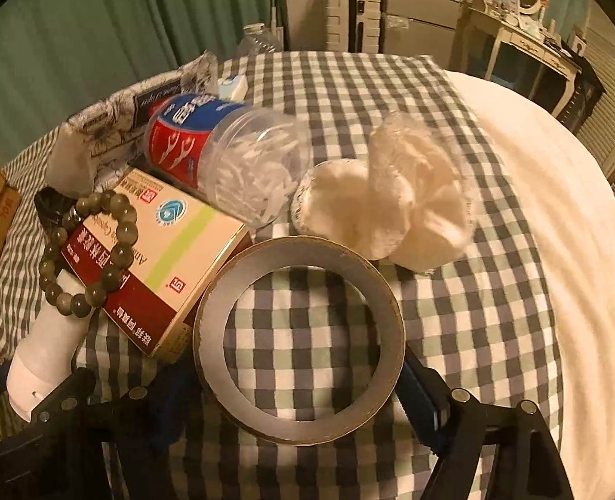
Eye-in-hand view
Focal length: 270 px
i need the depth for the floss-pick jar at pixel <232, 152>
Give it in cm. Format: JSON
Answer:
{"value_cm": 10.9}
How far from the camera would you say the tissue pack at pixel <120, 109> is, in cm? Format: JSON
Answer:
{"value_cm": 9.9}
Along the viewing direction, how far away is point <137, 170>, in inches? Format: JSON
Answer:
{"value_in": 5.2}
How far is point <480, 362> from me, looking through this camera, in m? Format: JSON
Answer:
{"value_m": 0.102}
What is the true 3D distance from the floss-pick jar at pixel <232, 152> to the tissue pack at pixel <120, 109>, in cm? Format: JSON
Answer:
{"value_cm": 7.3}
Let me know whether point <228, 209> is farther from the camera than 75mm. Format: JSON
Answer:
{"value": true}
